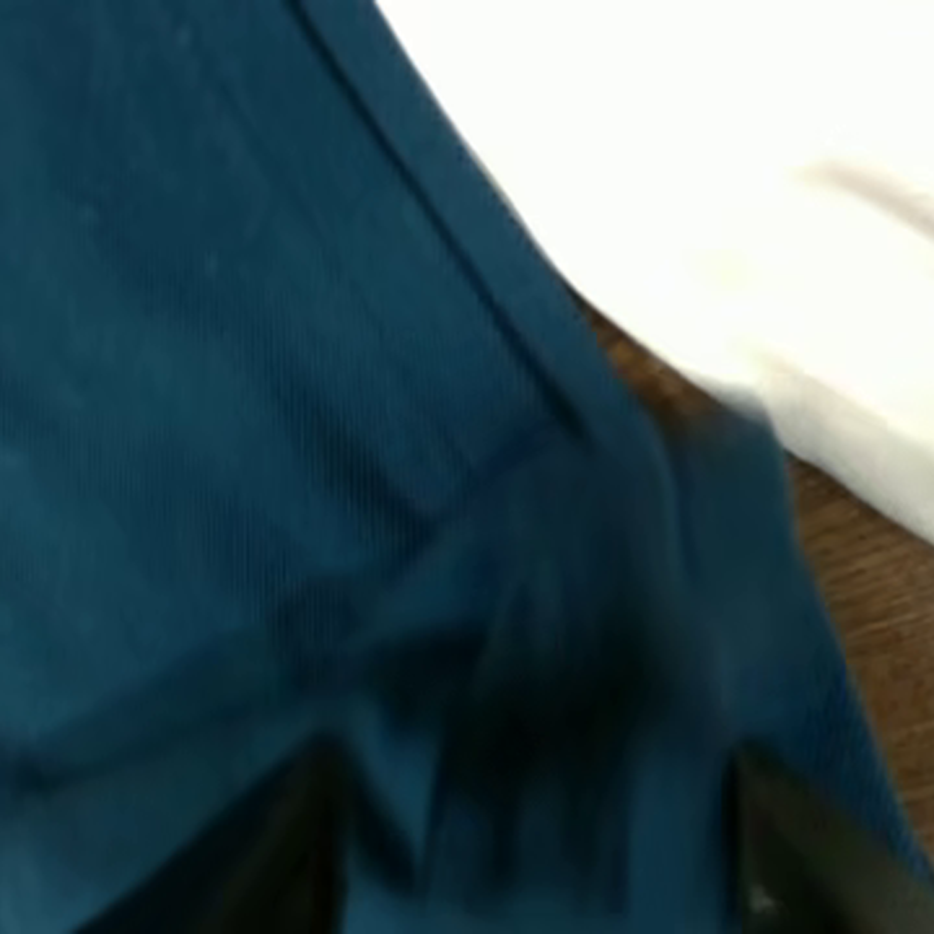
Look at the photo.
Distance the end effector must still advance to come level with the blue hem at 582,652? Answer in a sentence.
Only counting the approach direction, the blue hem at 582,652 is forward of the fingertip plane by 0.032 metres.

